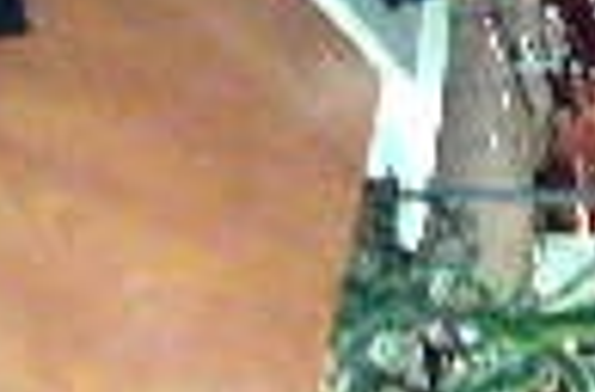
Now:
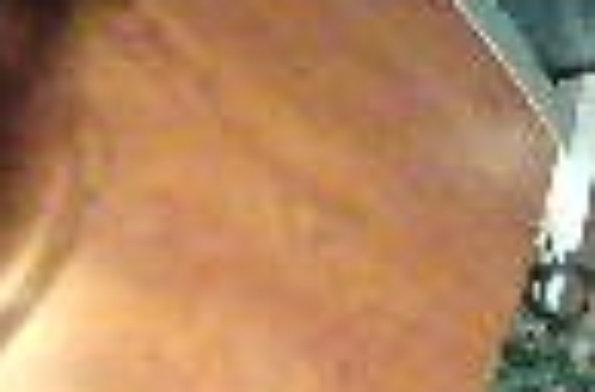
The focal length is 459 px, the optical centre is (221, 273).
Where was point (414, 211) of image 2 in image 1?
[202, 173]
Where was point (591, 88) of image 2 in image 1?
[434, 12]
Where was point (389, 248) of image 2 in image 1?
[175, 220]
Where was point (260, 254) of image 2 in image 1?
[3, 257]
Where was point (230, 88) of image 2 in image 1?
out of view
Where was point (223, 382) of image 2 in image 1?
out of view
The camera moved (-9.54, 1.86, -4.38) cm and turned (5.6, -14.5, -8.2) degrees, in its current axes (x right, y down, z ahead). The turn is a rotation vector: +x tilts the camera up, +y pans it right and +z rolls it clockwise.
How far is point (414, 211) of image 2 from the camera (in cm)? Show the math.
In image 1: (202, 173)
Lens distortion: too large to triangulate
Estimated depth ≈ 42.1 cm
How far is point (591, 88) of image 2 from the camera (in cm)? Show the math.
In image 1: (434, 12)
Lens distortion: too large to triangulate
Estimated depth ≈ 108.9 cm
